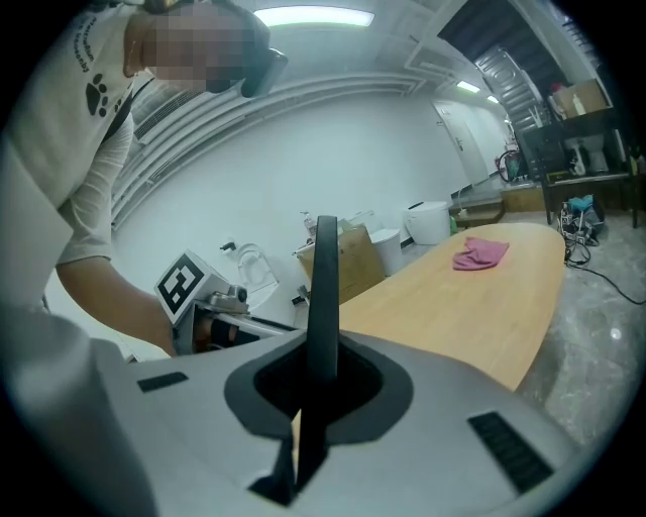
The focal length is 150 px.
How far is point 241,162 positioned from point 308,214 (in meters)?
1.250

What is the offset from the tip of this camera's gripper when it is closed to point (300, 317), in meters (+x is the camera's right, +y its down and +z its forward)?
(-0.238, 0.616, 1.505)

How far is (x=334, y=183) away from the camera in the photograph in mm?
1804

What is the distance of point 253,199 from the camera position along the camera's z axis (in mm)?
1714

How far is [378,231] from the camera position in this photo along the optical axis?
1.709m

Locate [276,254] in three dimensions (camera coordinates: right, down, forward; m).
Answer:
(-0.569, -0.028, 1.824)

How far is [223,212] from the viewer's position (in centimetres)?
168.8

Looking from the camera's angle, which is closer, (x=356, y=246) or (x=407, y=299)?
(x=407, y=299)

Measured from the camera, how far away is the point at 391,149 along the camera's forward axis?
1.859m

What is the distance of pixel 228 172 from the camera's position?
162.8 centimetres

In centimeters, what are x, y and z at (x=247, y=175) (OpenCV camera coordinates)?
(-93.4, -102.9, 166.6)

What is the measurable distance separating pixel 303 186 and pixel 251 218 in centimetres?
74.5

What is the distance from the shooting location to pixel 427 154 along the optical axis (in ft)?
6.425

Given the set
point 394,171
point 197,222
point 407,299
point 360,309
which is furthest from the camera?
point 394,171

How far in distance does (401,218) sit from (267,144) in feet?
6.738

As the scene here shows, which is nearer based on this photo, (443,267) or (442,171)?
(443,267)

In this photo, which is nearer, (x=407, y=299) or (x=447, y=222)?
(x=407, y=299)

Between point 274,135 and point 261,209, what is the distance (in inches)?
40.16

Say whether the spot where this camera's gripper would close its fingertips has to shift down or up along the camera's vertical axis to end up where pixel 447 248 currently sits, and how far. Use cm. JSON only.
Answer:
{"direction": "up", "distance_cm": 8.7}

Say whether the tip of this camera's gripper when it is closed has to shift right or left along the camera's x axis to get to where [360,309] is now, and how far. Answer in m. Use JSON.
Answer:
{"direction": "right", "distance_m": 0.129}

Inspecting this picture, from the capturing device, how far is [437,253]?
0.525 meters

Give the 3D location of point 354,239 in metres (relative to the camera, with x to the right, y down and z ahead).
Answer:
(0.240, -0.129, 1.110)

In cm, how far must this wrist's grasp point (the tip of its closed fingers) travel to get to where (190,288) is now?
13.4

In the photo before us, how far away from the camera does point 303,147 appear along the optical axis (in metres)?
1.703

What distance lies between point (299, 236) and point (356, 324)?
1.541m

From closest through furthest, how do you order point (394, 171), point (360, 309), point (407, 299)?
point (407, 299)
point (360, 309)
point (394, 171)

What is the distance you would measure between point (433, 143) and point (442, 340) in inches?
128.91
